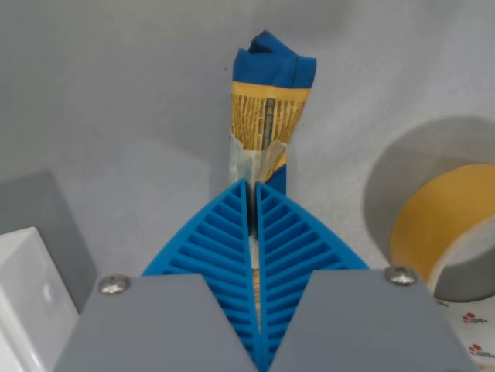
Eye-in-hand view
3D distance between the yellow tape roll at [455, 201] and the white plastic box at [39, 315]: 0.204 m.
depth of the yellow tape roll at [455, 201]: 0.211 m.
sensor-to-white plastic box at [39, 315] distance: 0.230 m.
